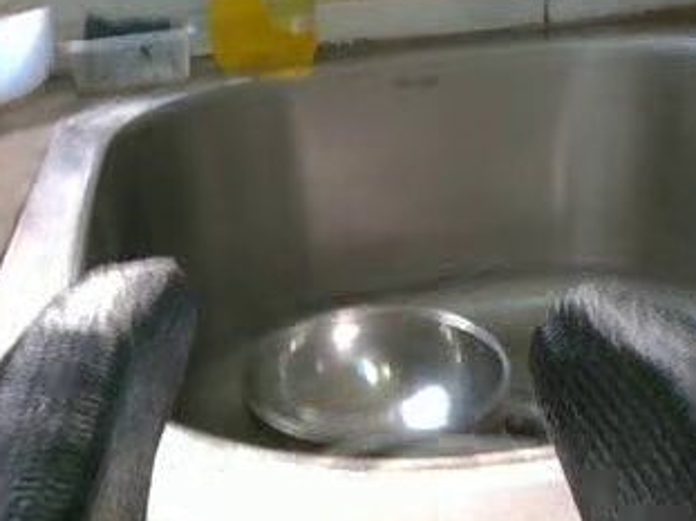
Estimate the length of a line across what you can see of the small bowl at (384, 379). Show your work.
True size ≈ 15.1 cm
Endpoints: (242, 387), (512, 372)
Size in pixels = √((512 - 242)² + (387 - 372)²) = 270 px
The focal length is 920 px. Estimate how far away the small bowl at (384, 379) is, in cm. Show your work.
Depth = focal length · true size / size in pixels = 920 · 15.1 / 270 = 51.5 cm
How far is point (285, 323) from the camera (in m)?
0.603
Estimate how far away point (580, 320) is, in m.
0.097
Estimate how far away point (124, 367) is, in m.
0.075
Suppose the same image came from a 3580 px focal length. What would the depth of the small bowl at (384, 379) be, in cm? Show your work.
Depth = focal length · true size / size in pixels = 3580 · 15.1 / 270 = 200.2 cm
